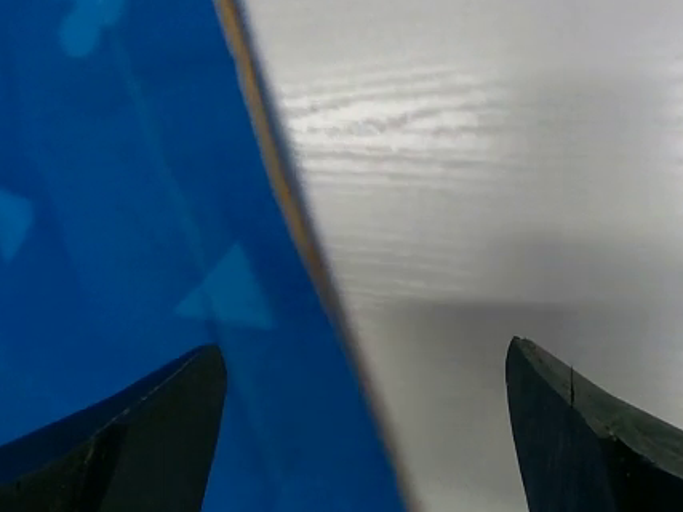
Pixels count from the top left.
Does the gap between the lens and point (527, 466) exceed 200 mm? Yes or no?

no

which of point (419, 472) and point (611, 136) does the camera see from farther away

Of point (419, 472) and point (611, 136), the more remote from the camera is point (419, 472).

Compare the depth of point (91, 215) and point (151, 418). Which is farther?

Of the two, point (91, 215) and point (151, 418), the farther is point (91, 215).

Find the distance between point (552, 418) and the camera.

Point (552, 418) is at a depth of 105 mm.

Estimate the distance from the camera to point (309, 141).

The camera's distance to point (309, 141) comes out to 203 mm.

